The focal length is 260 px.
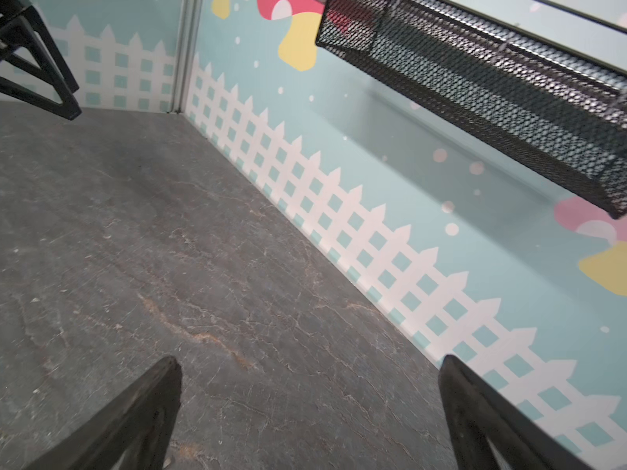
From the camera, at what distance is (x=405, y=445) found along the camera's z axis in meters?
0.368

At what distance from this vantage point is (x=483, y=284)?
45.5 cm

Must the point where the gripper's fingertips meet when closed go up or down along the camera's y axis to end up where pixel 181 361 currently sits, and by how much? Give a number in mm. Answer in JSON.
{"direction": "down", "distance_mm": 93}

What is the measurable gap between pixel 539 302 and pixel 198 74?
3.027ft

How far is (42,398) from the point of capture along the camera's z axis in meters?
0.244

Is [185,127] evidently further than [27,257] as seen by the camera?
Yes

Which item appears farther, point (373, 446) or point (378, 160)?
point (378, 160)

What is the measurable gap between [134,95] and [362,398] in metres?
0.875

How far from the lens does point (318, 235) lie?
631 mm

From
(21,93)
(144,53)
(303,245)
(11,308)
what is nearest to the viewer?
(21,93)

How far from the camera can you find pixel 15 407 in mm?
233

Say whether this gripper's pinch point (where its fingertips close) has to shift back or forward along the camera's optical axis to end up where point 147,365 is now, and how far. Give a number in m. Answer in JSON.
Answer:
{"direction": "forward", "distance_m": 0.202}

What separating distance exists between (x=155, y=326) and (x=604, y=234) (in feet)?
1.955

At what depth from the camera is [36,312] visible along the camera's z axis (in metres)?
0.284

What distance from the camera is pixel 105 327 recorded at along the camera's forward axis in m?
0.305

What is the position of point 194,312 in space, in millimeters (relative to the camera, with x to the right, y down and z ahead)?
(-163, 99, 364)

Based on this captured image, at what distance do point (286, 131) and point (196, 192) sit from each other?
0.795 feet

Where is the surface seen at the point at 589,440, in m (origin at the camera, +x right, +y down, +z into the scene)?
(0.424, 0.294, 0.424)

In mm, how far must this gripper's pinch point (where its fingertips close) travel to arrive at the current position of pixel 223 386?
273

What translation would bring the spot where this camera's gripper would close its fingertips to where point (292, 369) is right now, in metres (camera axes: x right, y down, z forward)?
(-0.027, 0.126, 0.273)

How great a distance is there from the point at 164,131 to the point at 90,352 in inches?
21.09

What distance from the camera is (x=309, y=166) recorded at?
0.600 meters

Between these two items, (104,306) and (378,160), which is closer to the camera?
(104,306)

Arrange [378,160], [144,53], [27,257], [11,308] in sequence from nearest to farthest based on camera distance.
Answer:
1. [11,308]
2. [27,257]
3. [378,160]
4. [144,53]

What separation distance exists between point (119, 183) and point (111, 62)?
15.13 inches

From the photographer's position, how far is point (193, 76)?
75.6 centimetres

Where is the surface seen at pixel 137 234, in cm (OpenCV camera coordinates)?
(-27.6, -0.1, 40.9)
